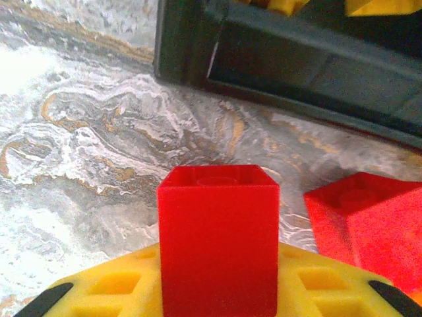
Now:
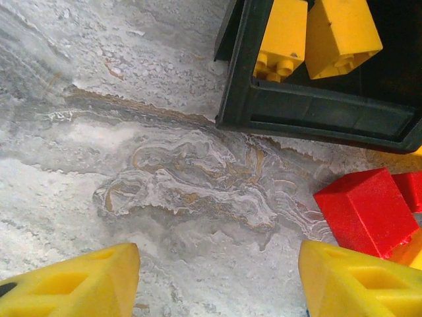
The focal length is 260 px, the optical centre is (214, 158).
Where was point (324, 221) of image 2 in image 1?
[309, 230]
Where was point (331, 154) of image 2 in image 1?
[347, 140]
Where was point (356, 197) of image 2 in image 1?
[359, 225]
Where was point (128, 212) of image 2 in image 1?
[32, 181]
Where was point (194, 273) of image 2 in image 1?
hidden
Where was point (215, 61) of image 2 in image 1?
out of view
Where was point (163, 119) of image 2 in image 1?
[94, 51]
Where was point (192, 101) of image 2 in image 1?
[145, 26]
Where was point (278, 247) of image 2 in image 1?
hidden
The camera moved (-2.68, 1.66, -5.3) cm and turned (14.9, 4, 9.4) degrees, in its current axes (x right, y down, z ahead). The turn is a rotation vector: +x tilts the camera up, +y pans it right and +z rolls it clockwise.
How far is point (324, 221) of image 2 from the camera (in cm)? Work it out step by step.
In image 1: (309, 230)
Lens distortion: small
Corrected for the turn = (309, 230) rotated by (-14.9, -4, -9.4) degrees = (315, 290)
Parallax in y = 290 − 221 = 69 px
Pixels from centre = 290 − 158 = 132 px
Depth = (focal length × move down − pixels from centre × move ahead) ÷ parallax = (260 × 1.66 − 132 × (-5.3)) ÷ 69 = (431.6 − (-699.6)) ÷ 69 = 1131.2 ÷ 69 = 16.4 cm
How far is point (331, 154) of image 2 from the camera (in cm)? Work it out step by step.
In image 1: (347, 140)
Lens distortion: small
Corrected for the turn = (347, 140) rotated by (-14.9, -4, -9.4) degrees = (326, 188)
Parallax in y = 188 − 154 = 34 px
Pixels from centre = 188 − 158 = 30 px
Depth = (focal length × move down − pixels from centre × move ahead) ÷ parallax = (260 × 1.66 − 30 × (-5.3)) ÷ 34 = (431.6 − (-159)) ÷ 34 = 590.6 ÷ 34 = 17.4 cm
